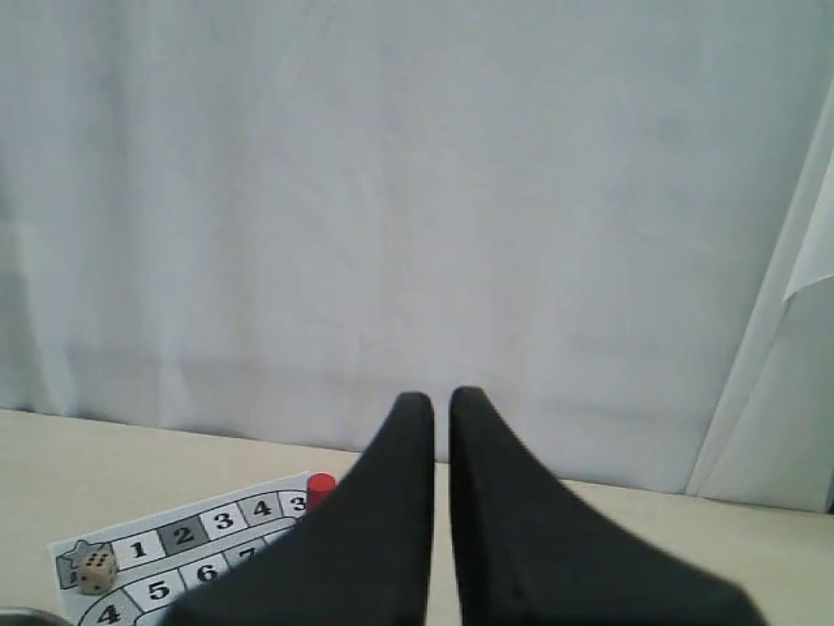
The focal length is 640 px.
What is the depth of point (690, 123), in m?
0.748
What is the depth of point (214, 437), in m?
0.914
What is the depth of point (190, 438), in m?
0.904
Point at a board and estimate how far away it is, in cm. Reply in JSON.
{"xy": [175, 551], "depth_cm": 70.0}
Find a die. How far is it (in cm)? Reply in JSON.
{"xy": [97, 570], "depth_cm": 62.9}
